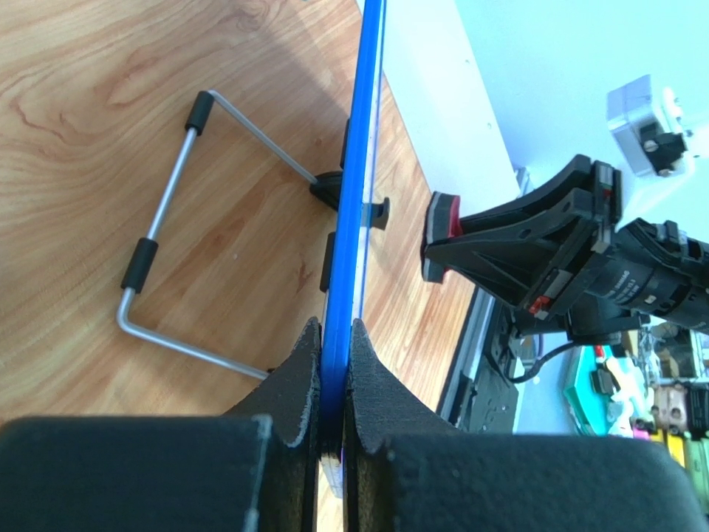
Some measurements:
(1) Camera-to-pixel [209, 134] range? [m]
Solution: 0.290
(2) How far from the camera would you say pixel [628, 253] is? [m]
Solution: 0.308
(3) quick q: pixel [281, 62] under 0.85 m from the cam?
Solution: yes
